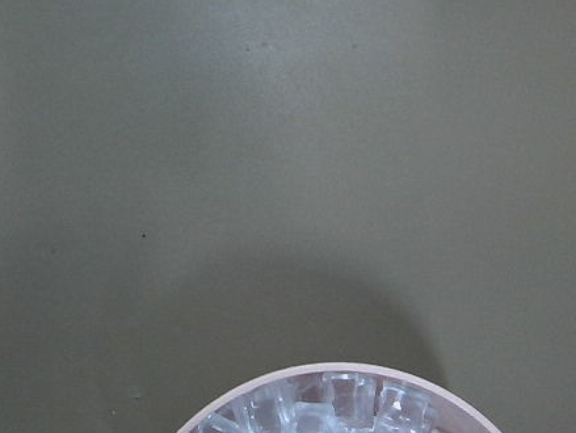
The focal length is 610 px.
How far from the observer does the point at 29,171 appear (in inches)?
13.89

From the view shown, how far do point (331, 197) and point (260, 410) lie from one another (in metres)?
0.14

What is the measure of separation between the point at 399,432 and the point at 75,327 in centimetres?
19.1

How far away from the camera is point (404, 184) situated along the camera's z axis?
0.37 meters

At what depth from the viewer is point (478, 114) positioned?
0.38m

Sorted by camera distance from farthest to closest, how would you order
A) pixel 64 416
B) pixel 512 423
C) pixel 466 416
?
pixel 512 423 → pixel 64 416 → pixel 466 416

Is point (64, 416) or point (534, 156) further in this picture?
point (534, 156)

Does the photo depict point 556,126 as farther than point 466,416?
Yes

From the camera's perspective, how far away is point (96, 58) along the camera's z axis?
0.36m

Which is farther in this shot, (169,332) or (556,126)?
(556,126)

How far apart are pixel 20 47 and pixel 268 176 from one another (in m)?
0.17

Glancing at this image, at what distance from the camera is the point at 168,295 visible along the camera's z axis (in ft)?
1.17

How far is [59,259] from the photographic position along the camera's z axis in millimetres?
351

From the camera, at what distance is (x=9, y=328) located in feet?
1.13

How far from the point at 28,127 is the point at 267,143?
5.65 inches

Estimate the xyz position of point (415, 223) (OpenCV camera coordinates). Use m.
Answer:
(0.076, 0.004, 0.373)

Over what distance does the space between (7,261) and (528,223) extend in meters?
0.31

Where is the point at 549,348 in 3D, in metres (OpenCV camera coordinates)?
(0.156, 0.079, 0.374)

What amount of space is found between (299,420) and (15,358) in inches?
6.94

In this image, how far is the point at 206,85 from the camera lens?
0.37 meters

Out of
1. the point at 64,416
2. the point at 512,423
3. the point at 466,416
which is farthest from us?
the point at 512,423

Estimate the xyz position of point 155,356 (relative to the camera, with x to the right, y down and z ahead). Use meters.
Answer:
(-0.078, 0.083, 0.352)

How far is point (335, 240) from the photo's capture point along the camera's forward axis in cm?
36.7
